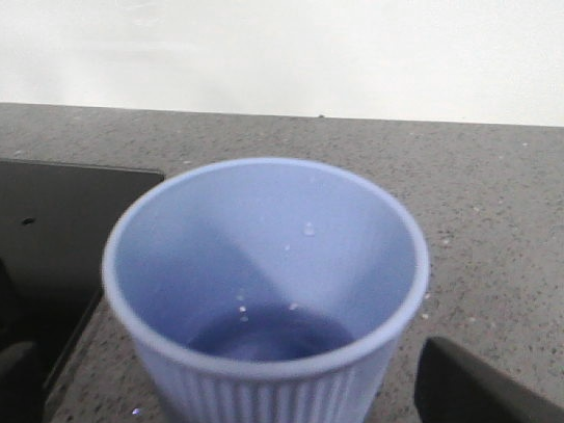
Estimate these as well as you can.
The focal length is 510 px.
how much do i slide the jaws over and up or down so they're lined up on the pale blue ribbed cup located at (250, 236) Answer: 0.2 inches right and 0.6 inches up, then it's aligned.
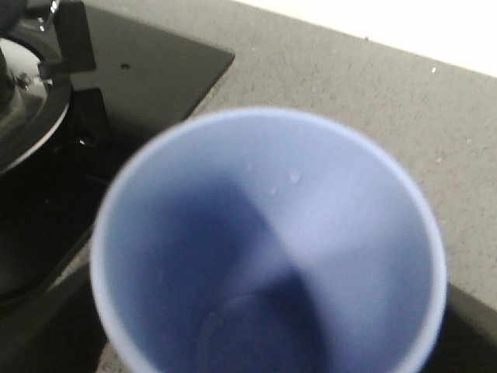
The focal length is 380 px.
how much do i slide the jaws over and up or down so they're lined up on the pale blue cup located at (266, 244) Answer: 0.2 inches right and 0.1 inches up, then it's aligned.
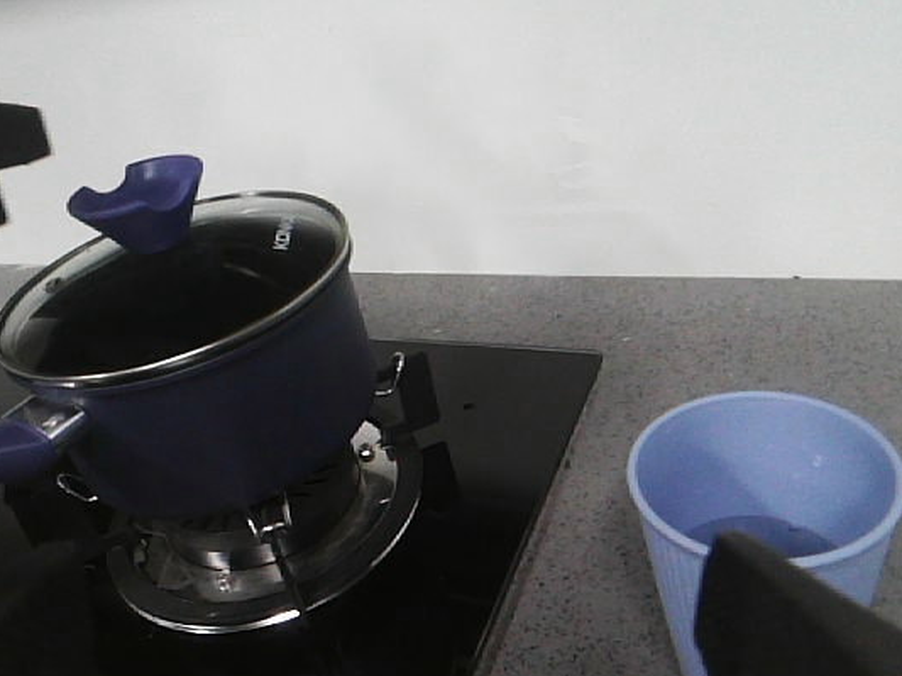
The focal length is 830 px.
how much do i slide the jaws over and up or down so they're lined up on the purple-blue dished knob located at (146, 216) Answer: 4.3 inches left and 0.3 inches up, then it's aligned.
